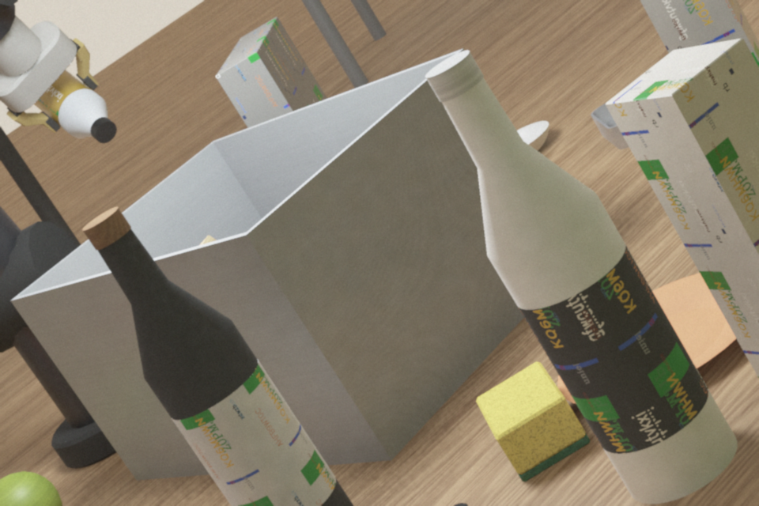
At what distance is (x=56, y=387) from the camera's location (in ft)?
5.609

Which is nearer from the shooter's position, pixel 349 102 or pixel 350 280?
pixel 350 280

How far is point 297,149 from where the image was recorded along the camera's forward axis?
63.62 inches

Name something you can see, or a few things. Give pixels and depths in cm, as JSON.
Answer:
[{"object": "bottle", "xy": [587, 303], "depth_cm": 94.2}]

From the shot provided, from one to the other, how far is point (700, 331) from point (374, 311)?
0.887 ft

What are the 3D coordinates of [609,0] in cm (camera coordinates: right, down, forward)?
(33.7, -37.0, 233.0)

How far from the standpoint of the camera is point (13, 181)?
449.6cm

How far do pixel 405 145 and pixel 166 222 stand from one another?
0.395 m

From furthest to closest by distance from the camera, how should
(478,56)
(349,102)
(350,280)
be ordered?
1. (478,56)
2. (349,102)
3. (350,280)

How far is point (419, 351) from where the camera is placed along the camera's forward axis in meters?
1.314

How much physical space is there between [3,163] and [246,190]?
708mm

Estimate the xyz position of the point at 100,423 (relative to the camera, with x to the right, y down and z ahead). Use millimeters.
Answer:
(-273, 167, 1560)

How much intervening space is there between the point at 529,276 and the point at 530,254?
15 millimetres

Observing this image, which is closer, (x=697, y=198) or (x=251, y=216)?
(x=697, y=198)

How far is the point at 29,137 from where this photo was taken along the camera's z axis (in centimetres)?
539.1

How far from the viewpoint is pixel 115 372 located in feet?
4.857

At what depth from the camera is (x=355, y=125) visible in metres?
1.539

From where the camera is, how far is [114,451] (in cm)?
169.7
